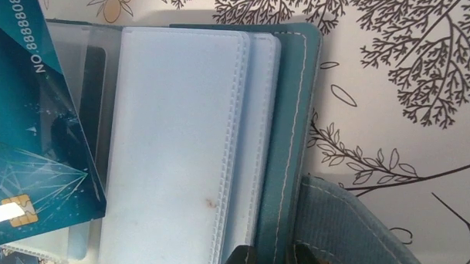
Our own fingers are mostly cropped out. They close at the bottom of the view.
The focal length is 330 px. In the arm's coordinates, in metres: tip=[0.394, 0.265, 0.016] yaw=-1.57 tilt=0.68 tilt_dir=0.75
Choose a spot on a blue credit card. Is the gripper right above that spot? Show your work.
Blue credit card: pixel (2, 96)
Going straight down, the gripper lands at: (275, 262)
Offset right in the picture: about -0.074 m
Offset up in the picture: about 0.050 m
Picture right, in the arm's axes = (cos(yaw), sin(yaw)) = (cos(-1.57), sin(-1.57)) = (0.001, -1.000)
Picture up, in the arm's axes = (-sin(yaw), cos(yaw)) = (1.000, 0.001)
Move = offset right * picture right + offset up * picture up = -0.074 * (0.001, -1.000) + 0.050 * (1.000, 0.001) = (0.050, 0.074) m
Goal = tip + move = (0.394, 0.265) + (0.050, 0.074) = (0.444, 0.339) m
Distance to move = sqrt(0.050^2 + 0.074^2) = 0.089 m
Lined up (within 0.02 m)? 0.089 >= 0.02, so no
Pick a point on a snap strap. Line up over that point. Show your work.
Snap strap: pixel (358, 243)
Going straight down, the gripper lands at: (275, 262)
Offset right in the picture: about 0.024 m
Offset up in the picture: about 0.008 m
Picture right, in the arm's axes = (cos(yaw), sin(yaw)) = (cos(-1.57), sin(-1.57)) = (0.001, -1.000)
Picture up, in the arm's axes = (-sin(yaw), cos(yaw)) = (1.000, 0.001)
Move = offset right * picture right + offset up * picture up = 0.024 * (0.001, -1.000) + 0.008 * (1.000, 0.001) = (0.008, -0.024) m
Goal = tip + move = (0.394, 0.265) + (0.008, -0.024) = (0.402, 0.241) m
Distance to move = sqrt(0.008^2 + (-0.024)^2) = 0.025 m
Lined up before moving (within 0.02 m)? 0.025 >= 0.02, so no
